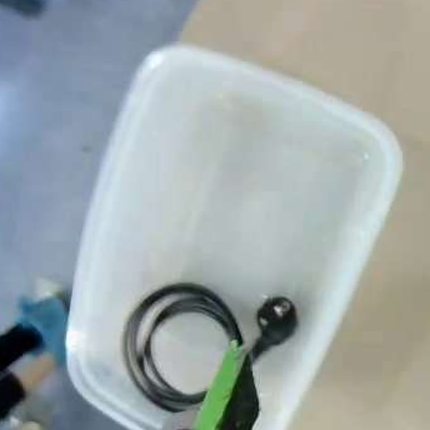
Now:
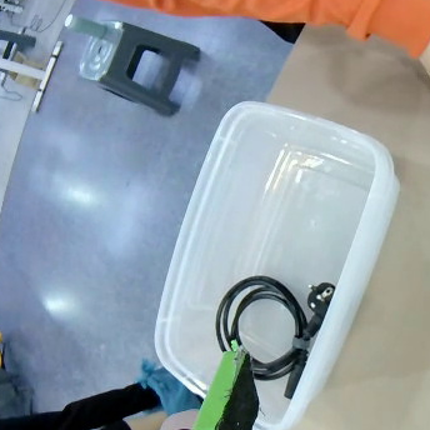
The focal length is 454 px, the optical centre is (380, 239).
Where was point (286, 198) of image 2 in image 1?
[218, 169]
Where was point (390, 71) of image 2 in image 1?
[368, 6]
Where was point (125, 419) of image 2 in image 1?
[10, 368]
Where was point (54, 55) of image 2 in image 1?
out of view
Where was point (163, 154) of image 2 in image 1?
[24, 61]
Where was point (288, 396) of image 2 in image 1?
hidden
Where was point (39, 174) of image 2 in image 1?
out of view
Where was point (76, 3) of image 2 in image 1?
out of view
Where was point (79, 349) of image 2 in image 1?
out of view
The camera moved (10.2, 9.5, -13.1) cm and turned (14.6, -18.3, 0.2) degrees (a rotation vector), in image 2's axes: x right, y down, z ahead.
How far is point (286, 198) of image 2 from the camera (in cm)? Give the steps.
Same point in image 1: (218, 169)
Lens distortion: too large to triangulate
Depth by eye ≈ 56.4 cm
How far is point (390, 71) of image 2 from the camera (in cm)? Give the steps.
Same point in image 1: (368, 6)
Lens distortion: too large to triangulate
Depth by eye ≈ 53.6 cm
